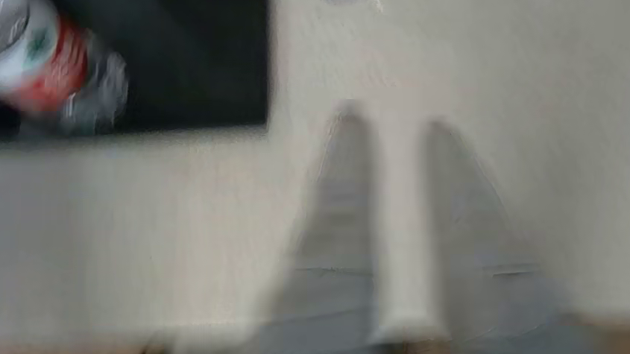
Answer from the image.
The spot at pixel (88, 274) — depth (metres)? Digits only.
0.388

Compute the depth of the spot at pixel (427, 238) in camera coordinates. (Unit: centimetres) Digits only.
34.1

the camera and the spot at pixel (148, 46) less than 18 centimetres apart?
no

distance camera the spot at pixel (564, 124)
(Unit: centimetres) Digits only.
33.8

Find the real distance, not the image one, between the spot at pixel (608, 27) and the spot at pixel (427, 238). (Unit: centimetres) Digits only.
21.6

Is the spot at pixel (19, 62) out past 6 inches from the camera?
yes

